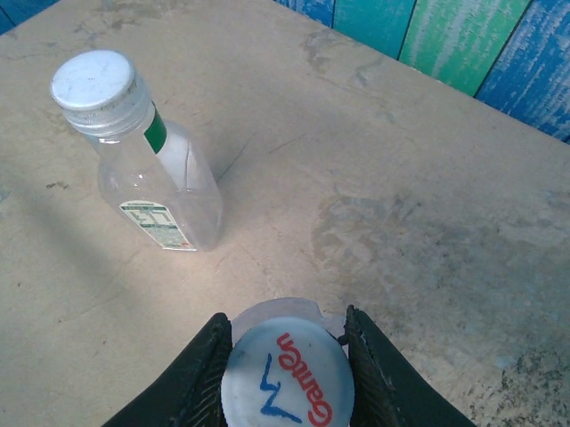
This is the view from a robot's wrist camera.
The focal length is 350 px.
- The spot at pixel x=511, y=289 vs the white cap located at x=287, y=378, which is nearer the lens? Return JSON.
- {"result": "white cap located at x=287, y=378"}
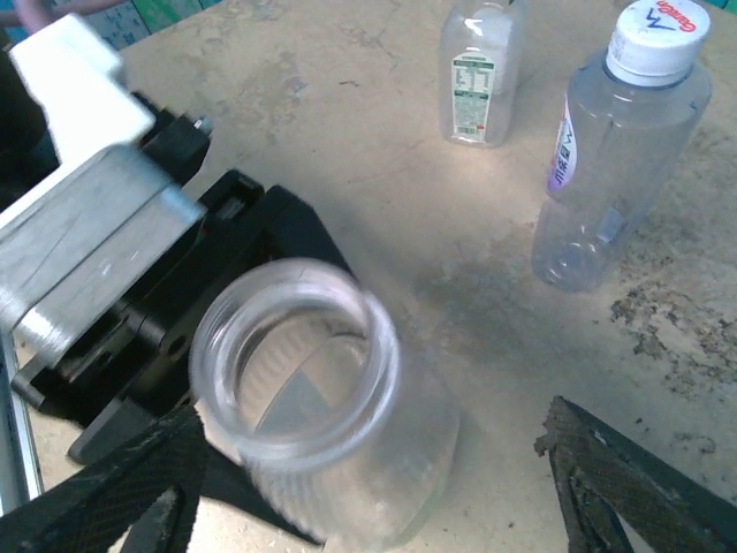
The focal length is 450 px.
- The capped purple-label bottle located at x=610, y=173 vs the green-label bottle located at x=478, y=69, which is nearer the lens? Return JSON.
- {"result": "capped purple-label bottle"}
